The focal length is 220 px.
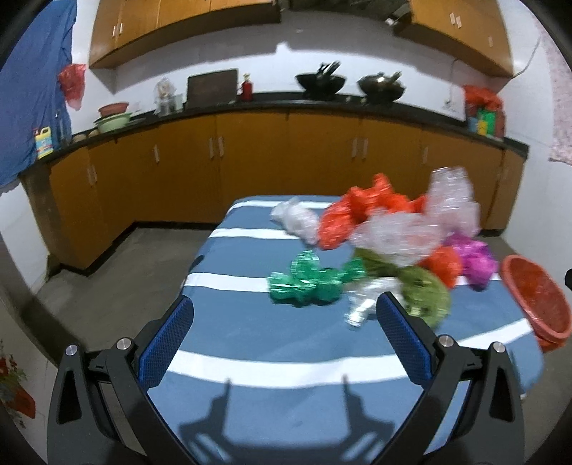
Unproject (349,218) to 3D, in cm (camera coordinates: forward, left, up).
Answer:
(37.8, -11.3, 2.5)

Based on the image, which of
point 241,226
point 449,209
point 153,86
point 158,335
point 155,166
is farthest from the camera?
point 153,86

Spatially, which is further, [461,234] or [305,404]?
[461,234]

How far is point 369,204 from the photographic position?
0.34m

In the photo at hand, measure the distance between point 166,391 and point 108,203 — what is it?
56.32 inches

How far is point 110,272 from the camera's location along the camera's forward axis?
102.1 cm

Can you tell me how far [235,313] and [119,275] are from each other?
3.953 ft

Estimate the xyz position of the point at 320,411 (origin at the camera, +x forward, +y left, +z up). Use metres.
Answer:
(0.143, -0.030, -0.154)

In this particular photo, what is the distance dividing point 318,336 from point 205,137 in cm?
114.0

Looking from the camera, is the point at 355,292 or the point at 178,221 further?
the point at 178,221

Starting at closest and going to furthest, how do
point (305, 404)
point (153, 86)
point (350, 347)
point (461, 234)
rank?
point (305, 404)
point (350, 347)
point (461, 234)
point (153, 86)

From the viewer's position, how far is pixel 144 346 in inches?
2.51

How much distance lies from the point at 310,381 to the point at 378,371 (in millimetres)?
69

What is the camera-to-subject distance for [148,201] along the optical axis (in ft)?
4.16

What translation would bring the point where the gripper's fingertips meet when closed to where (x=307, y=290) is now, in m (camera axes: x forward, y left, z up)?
(0.118, -0.026, -0.033)

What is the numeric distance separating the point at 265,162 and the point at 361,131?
0.53 m

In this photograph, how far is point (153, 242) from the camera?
1292 mm

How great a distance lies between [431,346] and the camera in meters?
0.06

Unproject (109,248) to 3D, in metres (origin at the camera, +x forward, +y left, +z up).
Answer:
(1.206, 1.265, -0.116)

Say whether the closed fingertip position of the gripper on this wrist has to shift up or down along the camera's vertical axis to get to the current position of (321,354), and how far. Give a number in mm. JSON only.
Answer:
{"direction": "down", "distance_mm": 89}

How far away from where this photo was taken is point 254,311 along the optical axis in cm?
25.2

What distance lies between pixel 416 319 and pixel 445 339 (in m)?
0.02

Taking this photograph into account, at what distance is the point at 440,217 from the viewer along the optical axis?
0.24 m

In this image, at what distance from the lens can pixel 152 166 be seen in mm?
1138

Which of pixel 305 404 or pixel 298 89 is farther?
pixel 298 89

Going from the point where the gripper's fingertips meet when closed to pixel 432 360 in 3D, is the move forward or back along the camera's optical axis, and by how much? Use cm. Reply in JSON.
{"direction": "back", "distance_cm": 7.4}

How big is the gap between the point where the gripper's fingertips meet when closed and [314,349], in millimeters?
116
